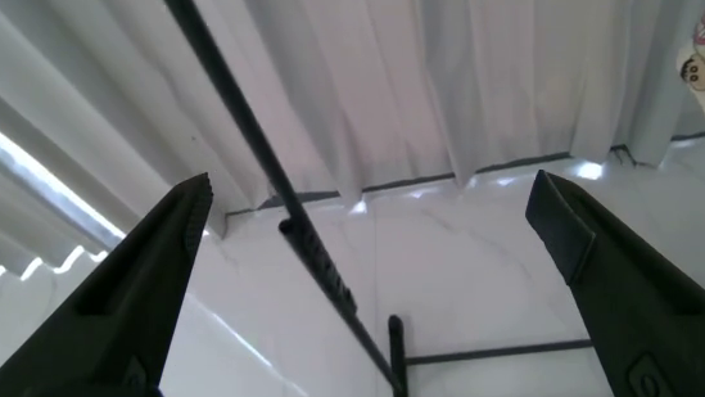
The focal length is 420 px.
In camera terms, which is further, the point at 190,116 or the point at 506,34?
the point at 190,116

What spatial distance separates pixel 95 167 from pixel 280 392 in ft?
2.994

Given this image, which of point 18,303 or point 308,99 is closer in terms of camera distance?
point 308,99

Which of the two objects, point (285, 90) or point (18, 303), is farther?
point (18, 303)

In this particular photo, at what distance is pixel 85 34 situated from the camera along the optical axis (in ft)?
3.386

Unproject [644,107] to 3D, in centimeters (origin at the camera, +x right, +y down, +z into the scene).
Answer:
(80.2, -25.2, 116.2)

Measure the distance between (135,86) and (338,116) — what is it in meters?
0.596

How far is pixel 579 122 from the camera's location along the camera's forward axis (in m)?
1.253

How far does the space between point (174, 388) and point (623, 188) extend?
147.1cm

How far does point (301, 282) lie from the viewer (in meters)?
1.343

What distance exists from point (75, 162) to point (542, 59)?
4.752ft

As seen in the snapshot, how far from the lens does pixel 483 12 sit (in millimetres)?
1043

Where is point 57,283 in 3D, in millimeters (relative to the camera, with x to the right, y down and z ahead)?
(-1211, 348, 1634)

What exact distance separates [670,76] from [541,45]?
0.315 meters

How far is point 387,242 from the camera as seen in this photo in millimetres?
1354

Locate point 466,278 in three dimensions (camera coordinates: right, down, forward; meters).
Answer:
(0.326, 0.230, 1.202)

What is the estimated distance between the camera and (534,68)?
46.04 inches

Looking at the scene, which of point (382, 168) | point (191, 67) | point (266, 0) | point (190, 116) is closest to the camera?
point (266, 0)

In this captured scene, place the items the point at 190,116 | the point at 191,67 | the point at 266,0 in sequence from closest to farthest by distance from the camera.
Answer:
1. the point at 266,0
2. the point at 191,67
3. the point at 190,116

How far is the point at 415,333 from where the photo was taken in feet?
3.746

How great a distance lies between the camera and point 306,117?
4.080 ft

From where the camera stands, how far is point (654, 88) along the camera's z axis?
110.3cm

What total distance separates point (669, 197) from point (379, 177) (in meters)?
0.850
